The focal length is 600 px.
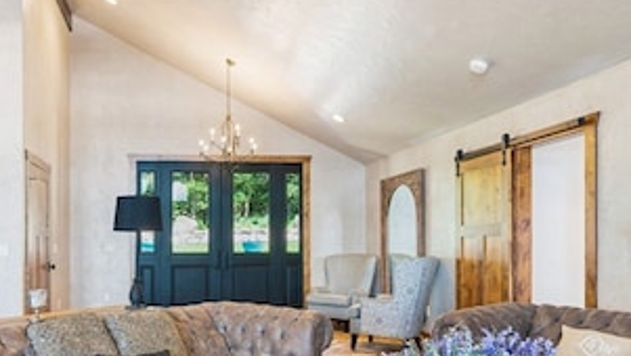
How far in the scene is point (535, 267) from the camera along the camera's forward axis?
5.80 m

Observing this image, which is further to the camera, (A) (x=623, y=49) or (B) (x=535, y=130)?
(B) (x=535, y=130)

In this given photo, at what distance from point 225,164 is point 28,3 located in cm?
350

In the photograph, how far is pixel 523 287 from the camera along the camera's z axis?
536 cm

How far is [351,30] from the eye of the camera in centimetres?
487

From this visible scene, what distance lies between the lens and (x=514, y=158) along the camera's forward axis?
5364 mm

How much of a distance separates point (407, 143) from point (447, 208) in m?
1.11

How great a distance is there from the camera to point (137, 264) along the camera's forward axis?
7758 mm

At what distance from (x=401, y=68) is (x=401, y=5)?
95 centimetres

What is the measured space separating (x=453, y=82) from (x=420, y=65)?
0.33m

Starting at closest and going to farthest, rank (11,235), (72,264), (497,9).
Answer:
(497,9) → (11,235) → (72,264)

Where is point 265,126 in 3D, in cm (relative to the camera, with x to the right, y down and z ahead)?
(-74, -69, 842)

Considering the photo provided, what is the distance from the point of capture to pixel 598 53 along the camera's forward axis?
4.16 meters

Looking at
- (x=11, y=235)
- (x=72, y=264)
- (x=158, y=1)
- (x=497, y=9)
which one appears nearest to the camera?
(x=497, y=9)

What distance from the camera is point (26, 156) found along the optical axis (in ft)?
17.3

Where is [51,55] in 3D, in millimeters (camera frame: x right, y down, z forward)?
(-2994, -1381, 6594)

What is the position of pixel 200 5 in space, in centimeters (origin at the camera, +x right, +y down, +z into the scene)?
(-113, -163, 583)

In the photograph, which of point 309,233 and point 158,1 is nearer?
point 158,1

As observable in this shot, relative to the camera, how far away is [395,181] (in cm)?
768

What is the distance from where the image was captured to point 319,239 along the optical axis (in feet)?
27.7

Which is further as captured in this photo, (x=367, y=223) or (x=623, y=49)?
(x=367, y=223)

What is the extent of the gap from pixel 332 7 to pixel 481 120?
1.96 m

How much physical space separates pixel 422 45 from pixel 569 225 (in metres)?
2.43
